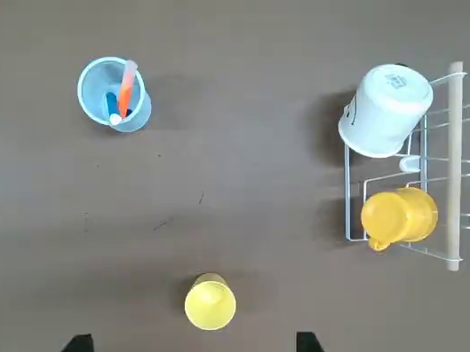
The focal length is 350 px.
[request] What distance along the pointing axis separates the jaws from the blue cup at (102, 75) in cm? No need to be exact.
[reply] 35
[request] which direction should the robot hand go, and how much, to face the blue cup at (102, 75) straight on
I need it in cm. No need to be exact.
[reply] 15 left, then 21 up
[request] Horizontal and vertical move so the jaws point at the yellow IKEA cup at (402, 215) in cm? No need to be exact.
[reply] 23 right, then 2 up
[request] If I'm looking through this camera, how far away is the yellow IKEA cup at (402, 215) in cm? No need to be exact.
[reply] 42
